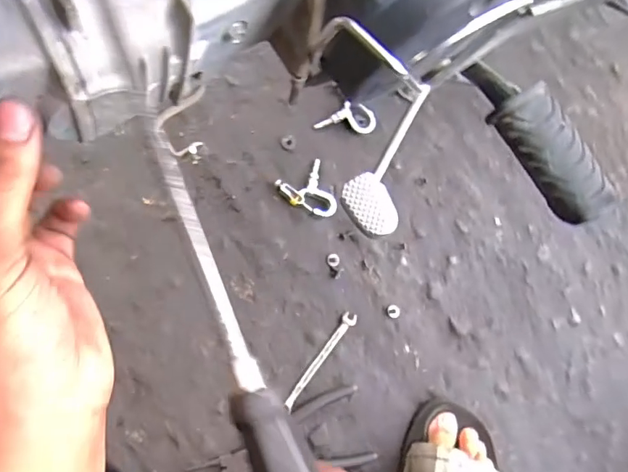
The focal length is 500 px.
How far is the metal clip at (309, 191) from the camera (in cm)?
61.6
